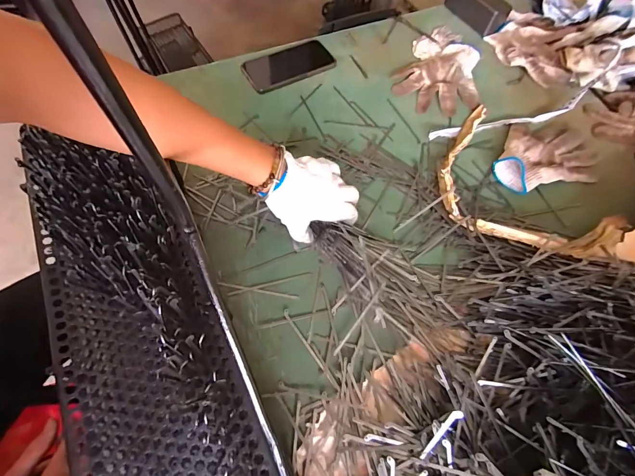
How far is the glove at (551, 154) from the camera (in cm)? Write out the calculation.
Edges: (495, 160), (596, 162)
Physical span across the line of sight ≈ 16.3 cm
Apparent span = sqrt((596 - 495)^2 + (162 - 160)^2) = 101 px
Focal length ≈ 330 px
Depth = focal length * physical span / apparent span = 330 * 16.3 / 101 = 53.3 cm
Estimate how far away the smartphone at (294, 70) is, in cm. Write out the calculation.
Edges: (248, 79), (328, 51)
Physical span across the line of sight ≈ 15.5 cm
Apparent span = sqrt((328 - 248)^2 + (79 - 51)^2) = 85 px
Depth = focal length * physical span / apparent span = 330 * 15.5 / 85 = 60.2 cm
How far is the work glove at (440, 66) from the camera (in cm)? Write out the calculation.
Edges: (443, 26), (444, 115)
Physical span across the line of sight ≈ 16.6 cm
Apparent span = sqrt((444 - 443)^2 + (115 - 26)^2) = 89 px
Depth = focal length * physical span / apparent span = 330 * 16.6 / 89 = 61.6 cm
